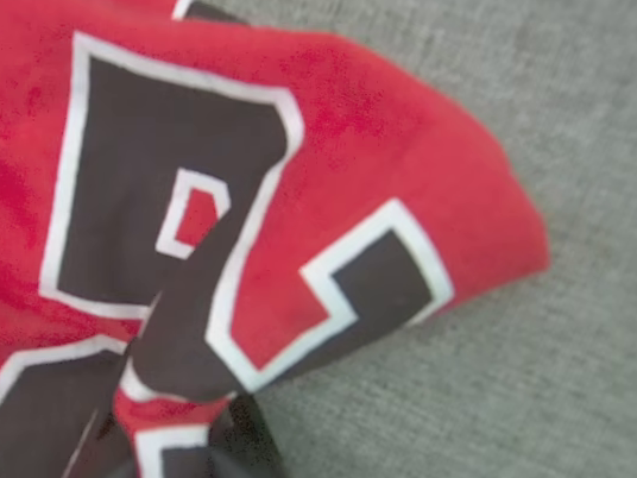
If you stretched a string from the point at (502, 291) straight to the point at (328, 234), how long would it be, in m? 0.032 meters.
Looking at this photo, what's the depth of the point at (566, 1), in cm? 9.9 centimeters.
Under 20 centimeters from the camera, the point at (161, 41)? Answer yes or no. Yes.
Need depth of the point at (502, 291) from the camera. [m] 0.094 meters.
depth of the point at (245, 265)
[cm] 7.4 centimeters.
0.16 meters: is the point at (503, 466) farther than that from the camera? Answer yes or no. No.
